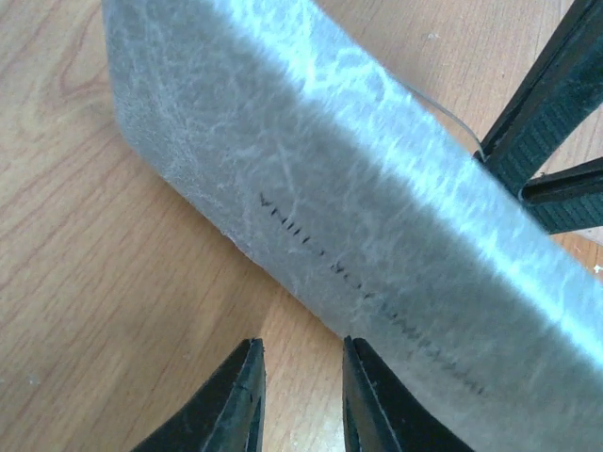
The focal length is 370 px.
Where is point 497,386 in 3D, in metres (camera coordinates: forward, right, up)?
(0.087, 0.048, -0.038)

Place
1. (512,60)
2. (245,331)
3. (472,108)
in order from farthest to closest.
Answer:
(512,60), (472,108), (245,331)

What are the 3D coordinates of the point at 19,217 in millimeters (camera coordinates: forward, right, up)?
(108, -82, 3)

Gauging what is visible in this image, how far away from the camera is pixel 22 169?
11.1 centimetres

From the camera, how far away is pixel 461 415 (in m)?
0.105

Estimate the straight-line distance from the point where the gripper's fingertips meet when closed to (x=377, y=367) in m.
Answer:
0.026

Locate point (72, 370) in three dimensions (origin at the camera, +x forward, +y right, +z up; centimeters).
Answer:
(10.2, -6.3, -4.0)

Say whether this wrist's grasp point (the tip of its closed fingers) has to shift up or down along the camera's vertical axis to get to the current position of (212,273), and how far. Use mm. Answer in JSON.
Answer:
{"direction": "up", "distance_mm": 20}

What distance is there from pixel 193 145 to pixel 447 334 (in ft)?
0.246

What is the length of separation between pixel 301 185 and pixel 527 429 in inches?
3.28

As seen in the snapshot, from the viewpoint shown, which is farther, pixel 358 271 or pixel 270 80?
pixel 358 271

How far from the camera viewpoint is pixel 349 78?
0.195 feet

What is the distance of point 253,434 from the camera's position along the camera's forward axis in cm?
8.8

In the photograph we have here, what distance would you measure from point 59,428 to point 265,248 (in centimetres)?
7.3

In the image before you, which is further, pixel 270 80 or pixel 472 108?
pixel 472 108

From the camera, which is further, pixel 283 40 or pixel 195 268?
pixel 195 268

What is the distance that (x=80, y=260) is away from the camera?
4.33 inches

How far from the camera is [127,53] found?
3.13 inches

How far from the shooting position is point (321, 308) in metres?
0.113

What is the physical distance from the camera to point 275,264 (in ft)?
0.369

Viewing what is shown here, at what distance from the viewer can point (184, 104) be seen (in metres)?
0.081

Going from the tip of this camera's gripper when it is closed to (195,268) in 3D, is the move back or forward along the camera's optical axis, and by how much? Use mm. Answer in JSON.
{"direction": "forward", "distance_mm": 25}

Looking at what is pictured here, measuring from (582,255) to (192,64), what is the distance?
8.00 inches

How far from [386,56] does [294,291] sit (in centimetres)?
12.6

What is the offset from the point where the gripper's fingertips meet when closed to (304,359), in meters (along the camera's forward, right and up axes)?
(0.029, 0.001, -0.010)

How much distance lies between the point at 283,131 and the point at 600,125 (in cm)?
24.3

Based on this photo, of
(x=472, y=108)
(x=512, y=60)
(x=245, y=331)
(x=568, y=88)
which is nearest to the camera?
(x=568, y=88)
